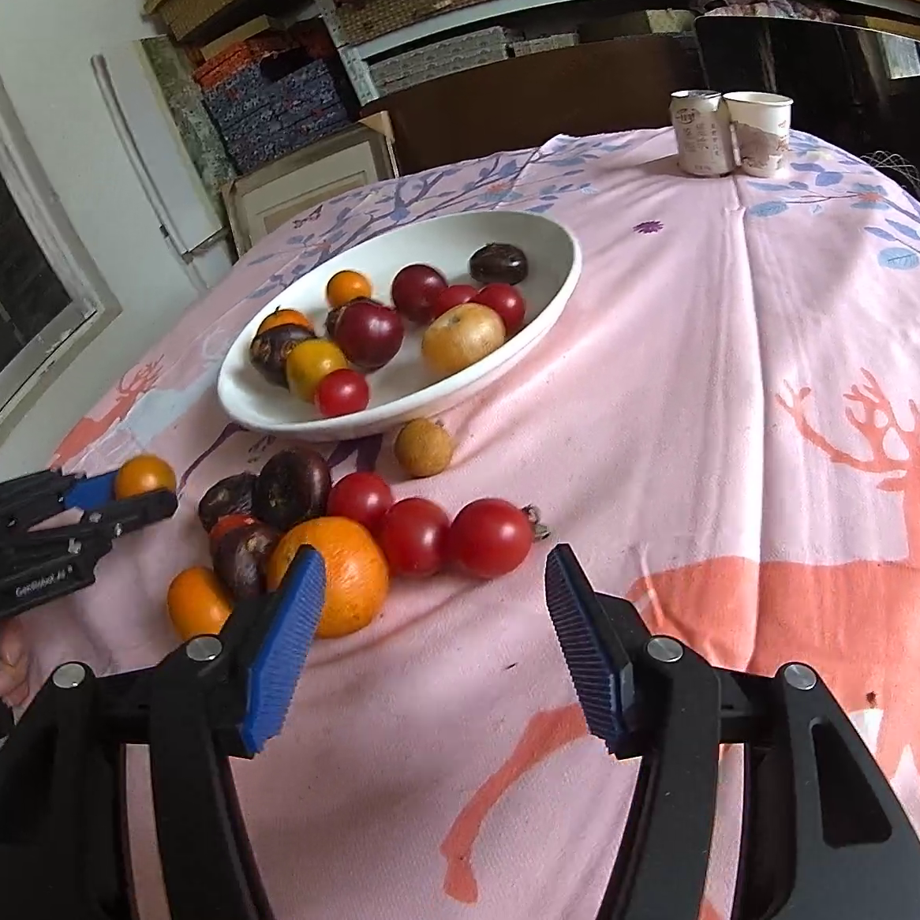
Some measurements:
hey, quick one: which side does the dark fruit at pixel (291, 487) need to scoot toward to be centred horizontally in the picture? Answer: right
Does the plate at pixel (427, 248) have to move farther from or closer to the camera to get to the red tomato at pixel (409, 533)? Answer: closer
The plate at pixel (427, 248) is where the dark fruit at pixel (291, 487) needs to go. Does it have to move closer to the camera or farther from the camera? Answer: farther
